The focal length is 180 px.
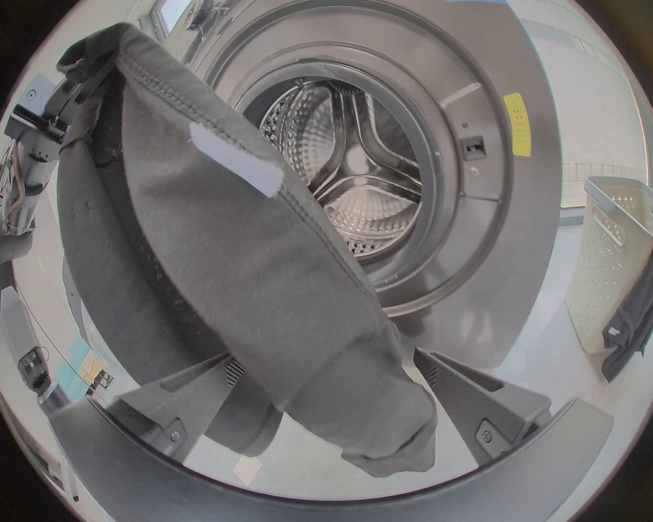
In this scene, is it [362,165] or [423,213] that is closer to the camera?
[423,213]

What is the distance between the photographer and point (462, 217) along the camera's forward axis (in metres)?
0.155

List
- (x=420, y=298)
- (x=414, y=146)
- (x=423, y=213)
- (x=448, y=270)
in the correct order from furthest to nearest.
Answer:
(x=420, y=298), (x=448, y=270), (x=423, y=213), (x=414, y=146)

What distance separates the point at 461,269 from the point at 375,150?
0.352 metres

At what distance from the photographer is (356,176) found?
457 mm

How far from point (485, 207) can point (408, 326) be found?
0.227 m

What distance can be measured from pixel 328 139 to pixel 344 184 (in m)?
0.135

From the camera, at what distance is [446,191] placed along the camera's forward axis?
149 mm

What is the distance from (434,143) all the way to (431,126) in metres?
0.016

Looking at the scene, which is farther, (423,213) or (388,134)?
(388,134)

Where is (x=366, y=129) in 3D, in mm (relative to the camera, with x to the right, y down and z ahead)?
(95, -320, 363)

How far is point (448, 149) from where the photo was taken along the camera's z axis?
0.126 metres

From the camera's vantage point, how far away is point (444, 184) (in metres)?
0.145

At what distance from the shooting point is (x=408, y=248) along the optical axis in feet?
0.678

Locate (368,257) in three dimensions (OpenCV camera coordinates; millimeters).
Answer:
(75, -6, 317)

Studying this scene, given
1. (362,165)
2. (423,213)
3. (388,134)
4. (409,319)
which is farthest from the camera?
(362,165)

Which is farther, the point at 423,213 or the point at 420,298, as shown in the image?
the point at 420,298

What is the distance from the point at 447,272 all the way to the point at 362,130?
0.381m

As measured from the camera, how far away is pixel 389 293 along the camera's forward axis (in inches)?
10.44

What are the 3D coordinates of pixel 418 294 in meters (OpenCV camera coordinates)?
(0.136, 0.049, 0.241)

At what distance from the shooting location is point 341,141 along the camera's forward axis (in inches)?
16.02

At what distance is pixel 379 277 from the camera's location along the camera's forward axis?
10.06 inches

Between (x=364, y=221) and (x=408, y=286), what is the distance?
0.982ft
